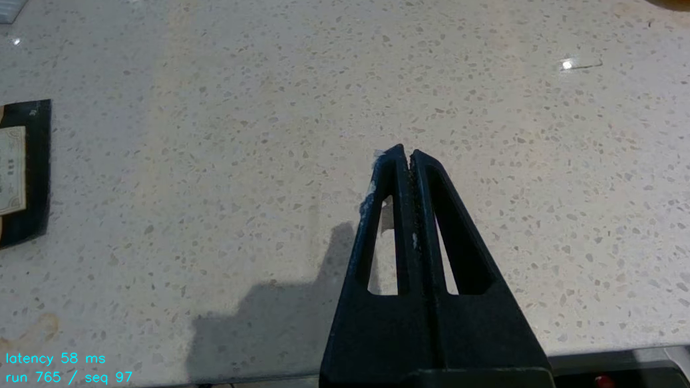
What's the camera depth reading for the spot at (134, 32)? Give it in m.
0.283 m
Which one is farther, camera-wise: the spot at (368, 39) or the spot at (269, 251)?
the spot at (368, 39)
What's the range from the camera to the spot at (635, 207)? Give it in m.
0.205 m
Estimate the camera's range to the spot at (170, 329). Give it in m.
0.206 m
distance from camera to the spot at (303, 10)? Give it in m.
0.277 m
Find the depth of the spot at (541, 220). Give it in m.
0.208 m
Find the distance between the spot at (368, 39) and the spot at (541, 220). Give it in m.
0.148 m
